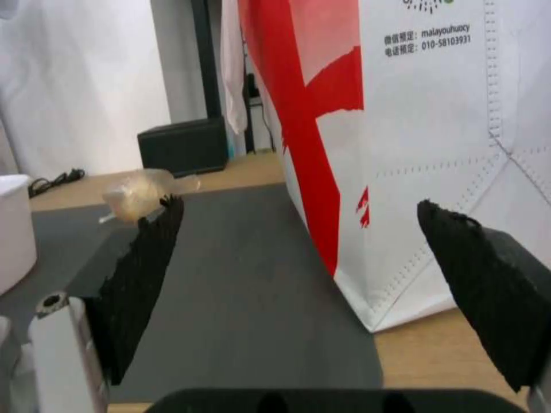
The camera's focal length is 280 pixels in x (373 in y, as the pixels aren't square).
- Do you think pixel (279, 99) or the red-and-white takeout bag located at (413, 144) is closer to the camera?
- The red-and-white takeout bag located at (413, 144), it seems.
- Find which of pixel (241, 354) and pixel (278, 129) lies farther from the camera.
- It's pixel (278, 129).
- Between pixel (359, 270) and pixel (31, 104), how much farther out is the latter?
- Close to 65.0cm.
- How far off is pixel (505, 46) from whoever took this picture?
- 17.9cm, roughly.
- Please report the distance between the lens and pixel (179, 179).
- Somewhere near 69.0cm.
